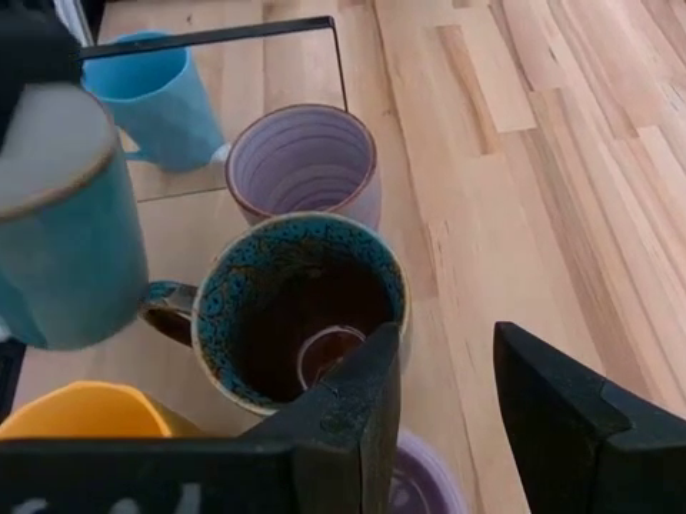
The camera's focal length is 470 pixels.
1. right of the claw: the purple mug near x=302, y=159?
no
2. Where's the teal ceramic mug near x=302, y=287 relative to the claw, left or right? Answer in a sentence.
Horizontally, the teal ceramic mug near x=302, y=287 is offset from the gripper to the left.
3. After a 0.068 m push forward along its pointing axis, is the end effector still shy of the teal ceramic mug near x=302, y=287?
yes
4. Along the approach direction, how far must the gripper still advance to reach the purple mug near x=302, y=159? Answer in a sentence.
Moving straight along its axis, the tool tip reaches the level of the purple mug near x=302, y=159 after 209 mm.
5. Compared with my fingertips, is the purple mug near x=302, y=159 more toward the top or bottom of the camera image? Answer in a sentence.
The purple mug near x=302, y=159 is nearer the top of the camera image than the fingertips.
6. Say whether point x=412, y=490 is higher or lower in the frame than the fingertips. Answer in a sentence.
Point x=412, y=490 is lower in the frame.
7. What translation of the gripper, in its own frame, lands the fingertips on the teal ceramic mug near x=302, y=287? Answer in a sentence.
The hand-frame displacement from the fingertips to the teal ceramic mug near x=302, y=287 is 72 mm to the left, 53 mm down and 152 mm forward.
